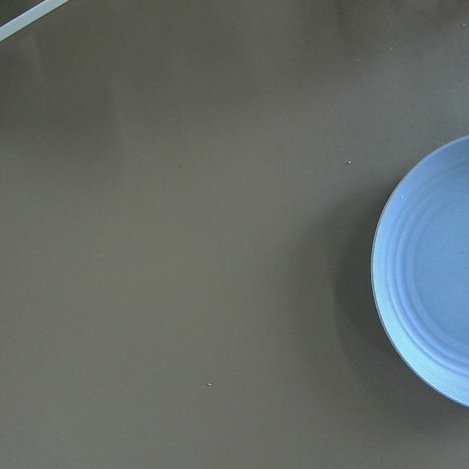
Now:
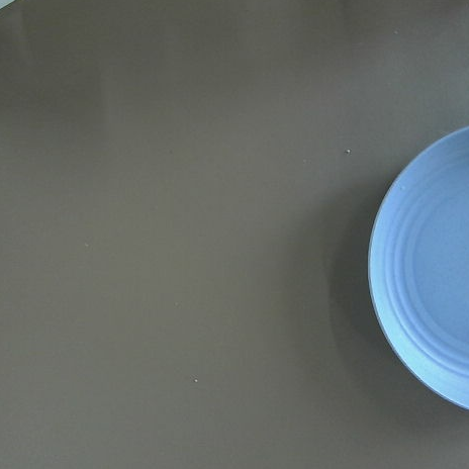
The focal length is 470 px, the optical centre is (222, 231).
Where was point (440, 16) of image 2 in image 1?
[433, 32]
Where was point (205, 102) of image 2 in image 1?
[212, 118]
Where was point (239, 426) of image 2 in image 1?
[250, 427]
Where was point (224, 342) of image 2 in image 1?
[235, 347]
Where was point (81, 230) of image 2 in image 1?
[95, 242]
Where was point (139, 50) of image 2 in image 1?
[149, 69]
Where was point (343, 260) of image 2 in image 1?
[346, 266]
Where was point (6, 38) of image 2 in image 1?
[21, 60]
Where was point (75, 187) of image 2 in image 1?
[89, 201]
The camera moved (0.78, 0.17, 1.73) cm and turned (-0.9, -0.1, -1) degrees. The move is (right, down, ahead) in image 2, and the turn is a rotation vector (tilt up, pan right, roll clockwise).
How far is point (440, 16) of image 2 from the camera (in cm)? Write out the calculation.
Same point in image 1: (433, 32)
Lens distortion: small
Corrected for the turn = (433, 32) rotated by (0.9, 0.1, 1) degrees = (439, 27)
Shift in y = 27 − 16 = 11 px
Pixels from centre = 27 − 231 = -204 px
Depth = (focal length × move down − pixels from centre × move ahead) / shift = (470 × 0.17 − (-204) × 1.73) / 11 = (79.9 − (-352.92)) / 11 = 432.82 / 11 = 39.3 cm
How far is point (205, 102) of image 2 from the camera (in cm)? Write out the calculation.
Same point in image 1: (212, 118)
Lens distortion: small
Corrected for the turn = (212, 118) rotated by (0.9, 0.1, 1) degrees = (215, 110)
Shift in x = 215 − 205 = 10 px
Pixels from centre = 215 − 222 = -7 px
Depth = (focal length × move right − pixels from centre × move ahead) / shift = (470 × 0.78 − (-7) × 1.73) / 10 = (366.6 − (-12.11)) / 10 = 378.71 / 10 = 37.9 cm
